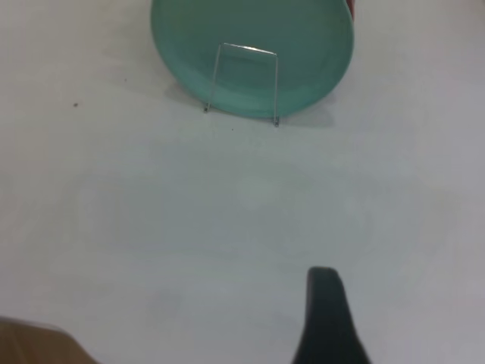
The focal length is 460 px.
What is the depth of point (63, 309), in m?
0.42
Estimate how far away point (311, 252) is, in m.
0.46
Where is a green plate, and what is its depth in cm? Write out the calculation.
Location: (251, 23)
Edges: (164, 62), (349, 62)
Apparent size = 349 - 164 = 185 px
Real size ~ 20.3 cm
Distance = focal length * real size / apparent size = 460 * 20.3 / 185 = 50.5 cm
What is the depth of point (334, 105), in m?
0.56
